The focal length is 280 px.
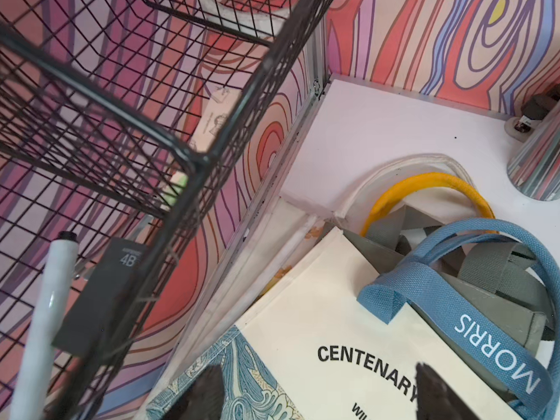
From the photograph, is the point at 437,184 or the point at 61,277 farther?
the point at 437,184

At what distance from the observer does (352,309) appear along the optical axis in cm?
29.7

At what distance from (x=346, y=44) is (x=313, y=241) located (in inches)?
13.99

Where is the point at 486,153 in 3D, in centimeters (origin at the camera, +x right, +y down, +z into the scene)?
(32.8, -8.3, 41.4)

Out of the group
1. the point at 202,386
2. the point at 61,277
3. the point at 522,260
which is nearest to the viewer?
the point at 202,386

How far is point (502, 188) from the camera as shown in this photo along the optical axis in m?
0.383

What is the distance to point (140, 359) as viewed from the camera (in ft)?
1.168

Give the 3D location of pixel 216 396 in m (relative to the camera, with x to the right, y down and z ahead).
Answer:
(-0.020, 0.057, 0.094)

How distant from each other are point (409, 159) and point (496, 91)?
7.71 inches

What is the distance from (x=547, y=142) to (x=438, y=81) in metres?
0.214

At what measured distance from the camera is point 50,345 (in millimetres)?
113

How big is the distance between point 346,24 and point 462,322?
458mm

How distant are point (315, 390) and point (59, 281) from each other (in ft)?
0.790

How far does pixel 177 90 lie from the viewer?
29.0 cm

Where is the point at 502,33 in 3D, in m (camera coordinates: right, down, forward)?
(0.324, -0.240, 0.382)

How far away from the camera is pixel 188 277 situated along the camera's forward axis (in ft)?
1.309

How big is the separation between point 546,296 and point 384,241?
173 mm

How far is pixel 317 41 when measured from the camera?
19.63 inches

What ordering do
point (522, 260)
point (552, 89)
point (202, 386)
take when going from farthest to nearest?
point (552, 89), point (522, 260), point (202, 386)

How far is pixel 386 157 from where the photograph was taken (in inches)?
17.43

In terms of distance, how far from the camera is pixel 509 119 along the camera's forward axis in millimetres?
428

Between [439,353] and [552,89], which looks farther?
[552,89]

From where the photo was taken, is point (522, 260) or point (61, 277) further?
point (522, 260)
